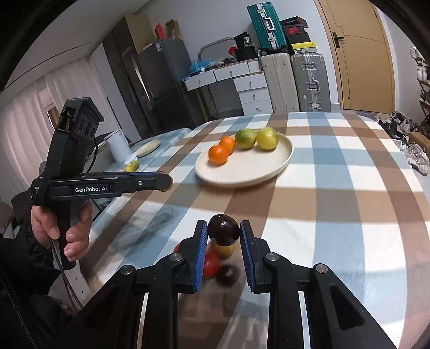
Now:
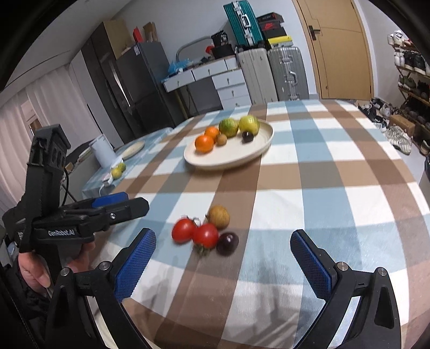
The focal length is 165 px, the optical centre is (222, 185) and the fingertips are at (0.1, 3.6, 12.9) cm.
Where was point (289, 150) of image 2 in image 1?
[308, 172]
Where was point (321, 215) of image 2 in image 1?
[331, 255]
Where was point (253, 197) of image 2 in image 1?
[262, 225]
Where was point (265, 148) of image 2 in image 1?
[282, 168]
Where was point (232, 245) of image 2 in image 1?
[232, 279]
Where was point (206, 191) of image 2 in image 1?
[214, 209]
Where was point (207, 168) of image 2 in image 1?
[218, 185]
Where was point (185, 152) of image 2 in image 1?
[197, 162]
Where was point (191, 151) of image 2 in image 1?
[204, 161]
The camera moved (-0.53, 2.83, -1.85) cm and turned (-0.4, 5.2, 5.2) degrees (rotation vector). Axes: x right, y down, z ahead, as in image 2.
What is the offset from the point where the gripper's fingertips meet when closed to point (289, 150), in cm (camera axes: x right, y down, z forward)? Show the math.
Match in image 1: (308, 172)
Lens distortion: large, but it has little effect on this depth
With the camera's turn undone = (308, 172) rotated by (0.4, -5.2, -5.2) degrees = (288, 165)
Parallax in y = 165 - 150 = 15 px
Pixels from centre = 165 - 185 = -20 px
Depth = (focal length · move down - pixels from centre · move ahead) / parallax = (165 · 2.83 - (-20) · (-1.85)) / 15 = (466.95 - 37) / 15 = 429.95 / 15 = 28.7 cm
Right of the camera ≈ 12.6 cm
Down from the camera ≈ -6.6 cm
From the fingertips = (right, down, depth) - fingertips = (12.6, -6.6, 28.7) - (0.1, 3.6, 12.9) = (12.5, -10.2, 15.8) cm
If I closed now, would that point be between the fingertips? no
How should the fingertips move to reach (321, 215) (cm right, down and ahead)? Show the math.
Match in image 1: (331, 255)
Lens distortion: too large to triangulate
Depth ≈ 16.5 cm
Right of the camera ≈ 11.4 cm
Down from the camera ≈ 3.4 cm
From the fingertips = (right, down, depth) - fingertips = (11.4, 3.4, 16.5) - (0.1, 3.6, 12.9) = (11.3, -0.2, 3.6) cm
If I closed now, would that point be between the fingertips? no
